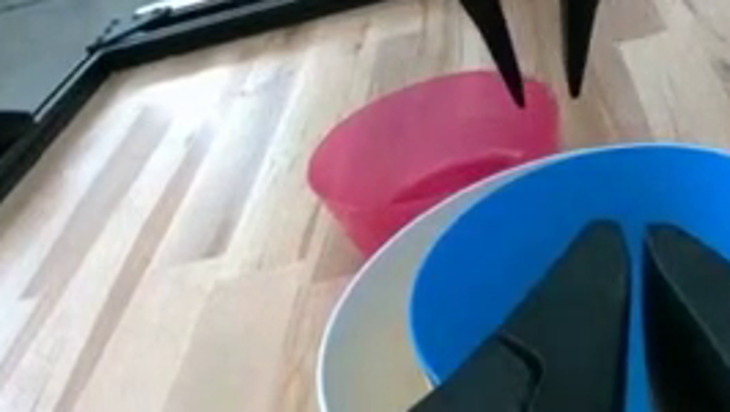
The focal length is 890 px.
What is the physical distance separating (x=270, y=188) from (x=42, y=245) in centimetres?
15.4

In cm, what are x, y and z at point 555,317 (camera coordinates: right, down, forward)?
(1.7, 1.0, 7.8)

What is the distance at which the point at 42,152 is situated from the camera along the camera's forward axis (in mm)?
769

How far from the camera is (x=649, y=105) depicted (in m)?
0.470

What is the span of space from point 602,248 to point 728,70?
423 mm

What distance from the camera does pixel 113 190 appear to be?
2.113 ft

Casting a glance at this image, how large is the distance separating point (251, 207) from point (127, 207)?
0.108 m

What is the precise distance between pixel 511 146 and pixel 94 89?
51.9 cm

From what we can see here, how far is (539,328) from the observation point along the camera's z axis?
0.076 meters

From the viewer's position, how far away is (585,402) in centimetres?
6.4

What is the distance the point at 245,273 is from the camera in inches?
18.94

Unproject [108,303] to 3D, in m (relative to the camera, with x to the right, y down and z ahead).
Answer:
(-0.129, 0.049, 0.508)

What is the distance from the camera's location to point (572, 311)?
0.079 m

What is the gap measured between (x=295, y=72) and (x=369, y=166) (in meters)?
0.265

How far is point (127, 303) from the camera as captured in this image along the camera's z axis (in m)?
0.500

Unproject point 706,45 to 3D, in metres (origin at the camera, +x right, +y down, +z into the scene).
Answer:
(0.206, -0.097, 0.507)

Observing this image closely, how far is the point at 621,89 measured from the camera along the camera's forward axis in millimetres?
498
